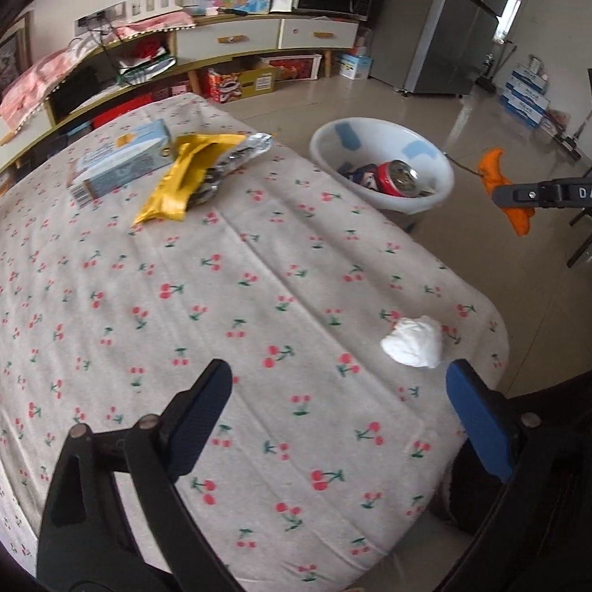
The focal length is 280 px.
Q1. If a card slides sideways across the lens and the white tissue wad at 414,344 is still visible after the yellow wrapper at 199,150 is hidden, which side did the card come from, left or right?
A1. left

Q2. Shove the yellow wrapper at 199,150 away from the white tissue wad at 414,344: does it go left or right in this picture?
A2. left

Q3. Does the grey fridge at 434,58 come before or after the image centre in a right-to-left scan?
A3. before

